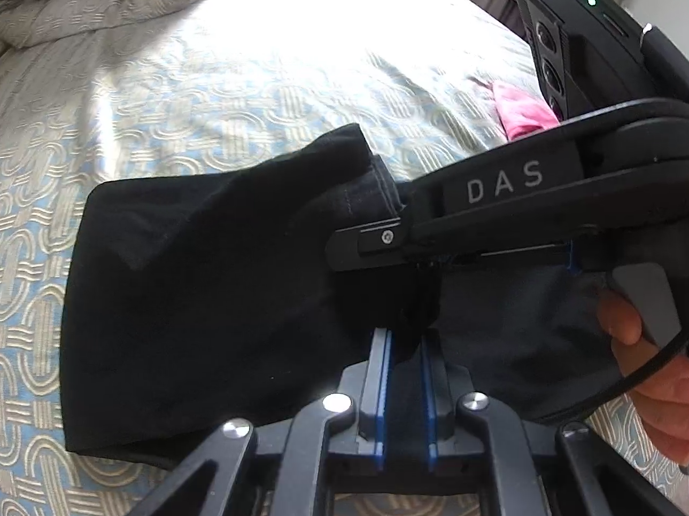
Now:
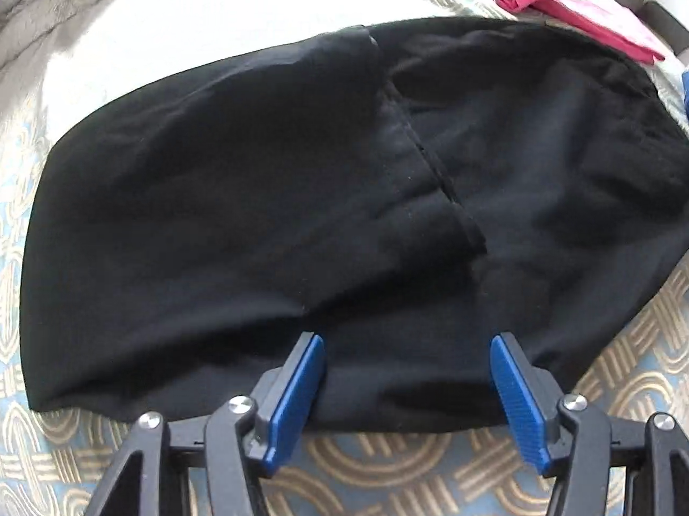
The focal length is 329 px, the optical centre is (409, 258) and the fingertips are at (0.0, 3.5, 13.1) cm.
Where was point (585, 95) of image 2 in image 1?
[560, 272]
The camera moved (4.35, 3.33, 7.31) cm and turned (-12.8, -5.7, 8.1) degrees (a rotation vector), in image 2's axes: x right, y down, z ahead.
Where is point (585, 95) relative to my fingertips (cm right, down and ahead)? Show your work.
Same point in image 1: (560, 272)
Lens distortion: too large to triangulate
Depth by eye ≈ 20.0 cm
Right of the camera ≈ 13.3 cm
Down from the camera ≈ -12.4 cm
From the fingertips = (right, down, depth) − fingertips = (13.3, -12.4, 20.0) − (0.0, 3.5, 13.1) = (13.3, -15.9, 6.9) cm
Would closing now pinch that exact spot? no
